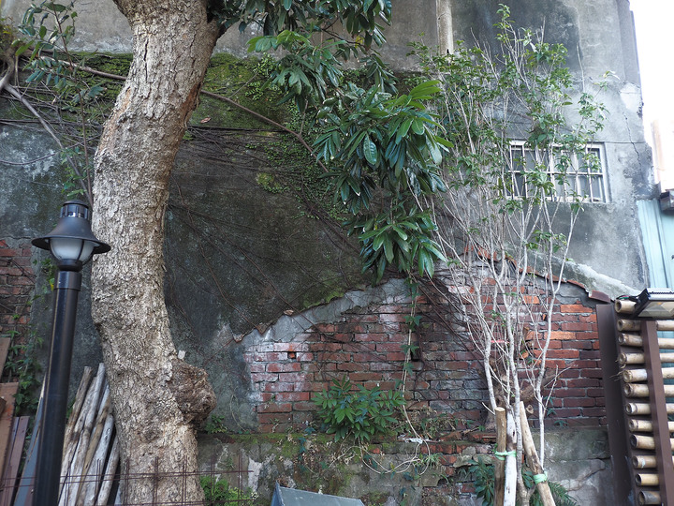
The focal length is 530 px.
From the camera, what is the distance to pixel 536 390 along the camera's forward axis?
12.5ft

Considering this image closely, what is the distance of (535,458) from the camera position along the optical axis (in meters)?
3.51

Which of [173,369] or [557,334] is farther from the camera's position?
[557,334]

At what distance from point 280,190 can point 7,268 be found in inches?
92.7

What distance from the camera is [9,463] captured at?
3.81 meters

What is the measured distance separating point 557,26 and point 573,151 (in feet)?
6.31

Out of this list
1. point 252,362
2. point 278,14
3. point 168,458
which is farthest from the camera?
point 252,362

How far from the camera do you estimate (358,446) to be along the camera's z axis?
13.3 ft

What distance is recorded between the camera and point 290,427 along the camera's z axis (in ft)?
14.1

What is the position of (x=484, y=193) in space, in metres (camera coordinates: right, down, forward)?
(1.23, -0.49, 4.42)

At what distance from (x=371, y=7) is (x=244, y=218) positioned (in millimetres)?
2064

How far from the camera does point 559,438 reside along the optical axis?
4277mm

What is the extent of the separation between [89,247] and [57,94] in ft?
9.58

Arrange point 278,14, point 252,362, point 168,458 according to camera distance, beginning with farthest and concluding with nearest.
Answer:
point 252,362 → point 278,14 → point 168,458

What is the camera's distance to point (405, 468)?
4.02 m

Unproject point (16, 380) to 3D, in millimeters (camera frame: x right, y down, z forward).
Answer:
(-2496, 995, 4137)

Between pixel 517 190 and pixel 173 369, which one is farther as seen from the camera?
pixel 517 190

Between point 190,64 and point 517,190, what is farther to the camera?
point 517,190

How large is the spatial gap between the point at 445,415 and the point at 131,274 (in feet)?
9.07

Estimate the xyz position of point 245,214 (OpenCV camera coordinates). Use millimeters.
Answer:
(-818, -348, 4762)

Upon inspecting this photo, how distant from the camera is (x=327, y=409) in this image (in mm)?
4203

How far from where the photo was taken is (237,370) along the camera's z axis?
4.41m

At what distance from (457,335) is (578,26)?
11.9 feet
